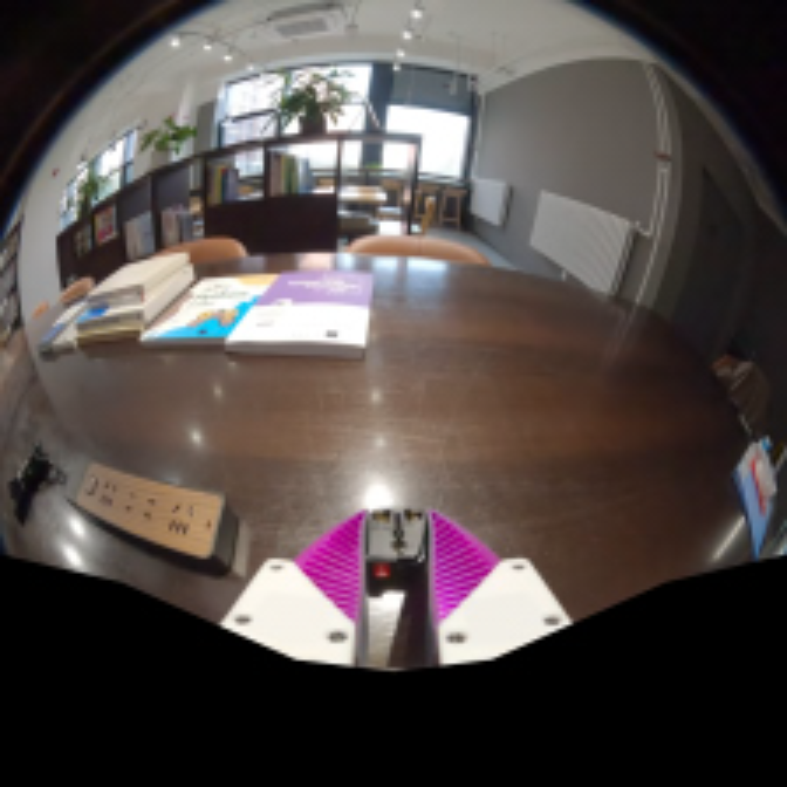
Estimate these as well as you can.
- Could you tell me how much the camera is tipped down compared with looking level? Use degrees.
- 42 degrees
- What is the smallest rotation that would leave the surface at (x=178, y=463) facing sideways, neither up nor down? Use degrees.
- 90 degrees
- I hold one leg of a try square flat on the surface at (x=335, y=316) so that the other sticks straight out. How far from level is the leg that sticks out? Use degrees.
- 89 degrees
